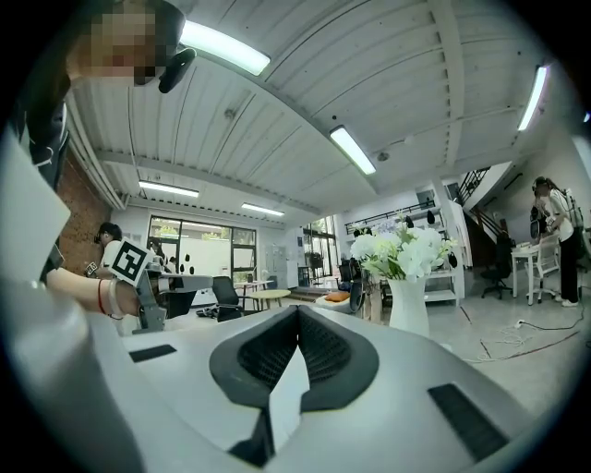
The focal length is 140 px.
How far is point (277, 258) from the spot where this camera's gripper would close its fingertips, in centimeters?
483.7

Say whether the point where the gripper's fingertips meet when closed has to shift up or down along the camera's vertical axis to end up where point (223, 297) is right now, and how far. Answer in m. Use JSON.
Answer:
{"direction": "down", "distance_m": 0.738}

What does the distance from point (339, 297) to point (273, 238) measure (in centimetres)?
318.7

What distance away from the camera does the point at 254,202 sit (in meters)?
3.67

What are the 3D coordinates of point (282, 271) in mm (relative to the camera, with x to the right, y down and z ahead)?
(-590, 1172, 4856)

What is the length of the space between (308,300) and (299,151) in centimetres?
377.8

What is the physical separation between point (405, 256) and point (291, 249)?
17.001ft

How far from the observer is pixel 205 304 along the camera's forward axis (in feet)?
10.88

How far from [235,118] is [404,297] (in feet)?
7.42

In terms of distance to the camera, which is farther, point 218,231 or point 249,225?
point 249,225

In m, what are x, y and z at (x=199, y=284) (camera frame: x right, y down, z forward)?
(-0.186, 0.086, 0.223)

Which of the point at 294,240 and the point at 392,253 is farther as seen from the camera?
the point at 294,240

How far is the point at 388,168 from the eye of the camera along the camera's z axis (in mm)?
2505

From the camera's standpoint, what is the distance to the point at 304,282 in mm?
5202

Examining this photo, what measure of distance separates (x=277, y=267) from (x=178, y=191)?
3.63m

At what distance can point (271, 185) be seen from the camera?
301.4 centimetres

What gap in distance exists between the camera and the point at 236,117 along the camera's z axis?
1.36 m

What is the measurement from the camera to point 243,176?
2.61 m

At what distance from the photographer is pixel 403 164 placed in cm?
233.5

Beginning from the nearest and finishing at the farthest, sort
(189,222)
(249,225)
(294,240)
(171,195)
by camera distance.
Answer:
1. (171,195)
2. (189,222)
3. (249,225)
4. (294,240)

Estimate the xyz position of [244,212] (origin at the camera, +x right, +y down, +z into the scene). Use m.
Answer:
(-1.776, -0.860, 4.319)

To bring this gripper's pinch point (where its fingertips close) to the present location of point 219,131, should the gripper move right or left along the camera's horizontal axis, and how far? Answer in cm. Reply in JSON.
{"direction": "left", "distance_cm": 110.4}

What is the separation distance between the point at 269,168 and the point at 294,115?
1.30 meters

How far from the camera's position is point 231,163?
2.17m

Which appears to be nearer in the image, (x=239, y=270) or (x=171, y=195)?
(x=171, y=195)

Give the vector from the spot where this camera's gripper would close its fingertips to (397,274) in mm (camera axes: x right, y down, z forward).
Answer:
(200, 18, 127)

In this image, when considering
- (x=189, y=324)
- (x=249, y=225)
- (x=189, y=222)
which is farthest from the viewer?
(x=249, y=225)
